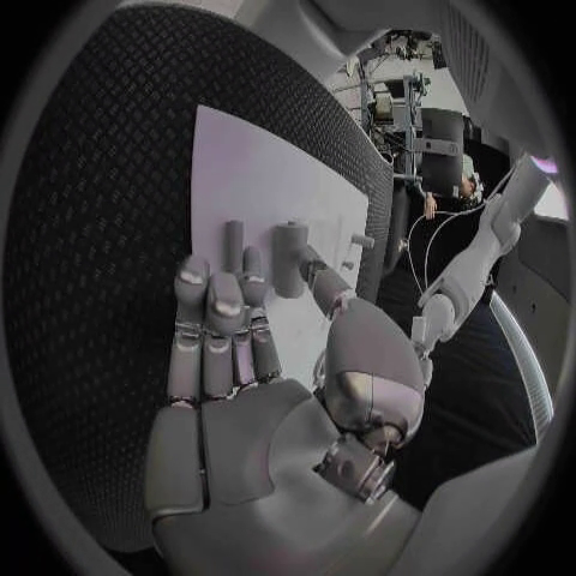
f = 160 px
Q: Estimate the true distance between the grey blocks at (288, 255) and the point at (190, 221). In inches, please.
A: 3.7 in
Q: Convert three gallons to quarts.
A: 12 quarts
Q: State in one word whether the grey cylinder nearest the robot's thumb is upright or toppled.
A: Upright
Q: How much farther from the viewer is the point at (363, 209) than the point at (145, 299)? In inches, please.
A: 9.1 in
Q: Estimate how far from the lens the grey blocks at (288, 255) is. In inches, please.
A: 6.3 in
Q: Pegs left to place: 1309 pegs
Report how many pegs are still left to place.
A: There are 1309 pegs left to place.
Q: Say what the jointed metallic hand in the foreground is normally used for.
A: Grasping and handling objects
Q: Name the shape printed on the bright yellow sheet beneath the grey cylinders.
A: The sheet is white, not yellow
Q: The point at (288, 198) nearer to the lens than the point at (216, 120)?
A: no
